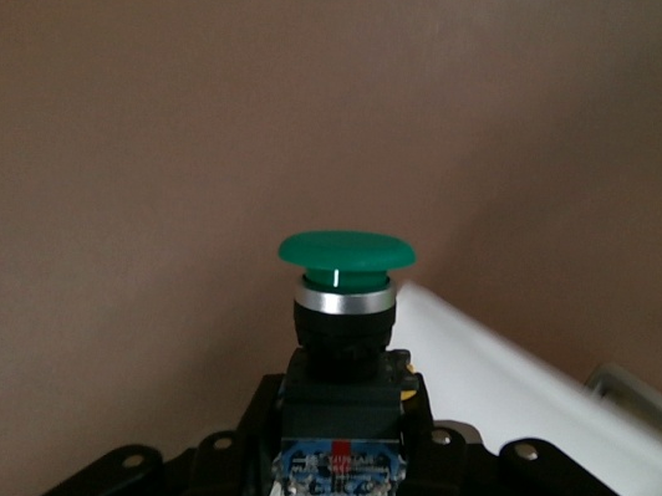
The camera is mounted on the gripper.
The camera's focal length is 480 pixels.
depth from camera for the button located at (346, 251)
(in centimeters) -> I'd say 12 centimeters.
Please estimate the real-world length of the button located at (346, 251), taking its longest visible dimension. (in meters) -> It measures roughly 0.03 meters.
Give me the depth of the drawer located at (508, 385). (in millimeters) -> 342 millimeters from the camera.
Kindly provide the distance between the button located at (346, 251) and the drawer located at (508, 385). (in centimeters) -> approx 27 centimeters
